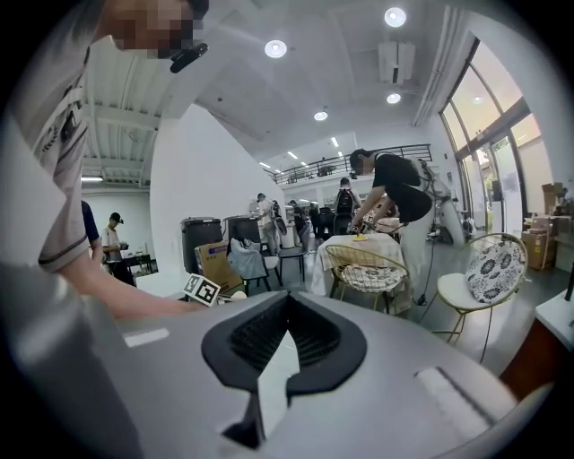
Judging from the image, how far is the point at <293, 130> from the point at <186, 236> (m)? ~6.668m.
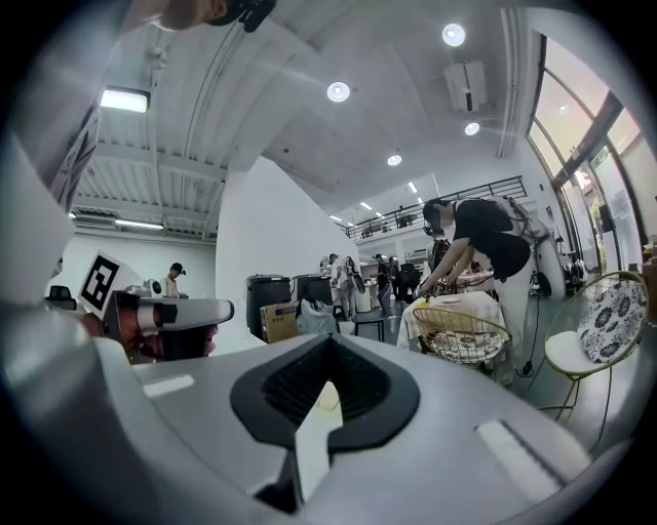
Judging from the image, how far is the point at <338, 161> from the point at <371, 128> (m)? ~1.864m.
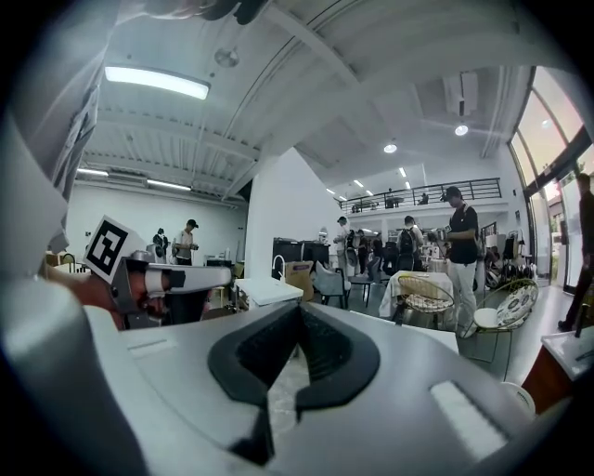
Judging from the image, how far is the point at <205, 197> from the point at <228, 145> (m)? ~3.059m.
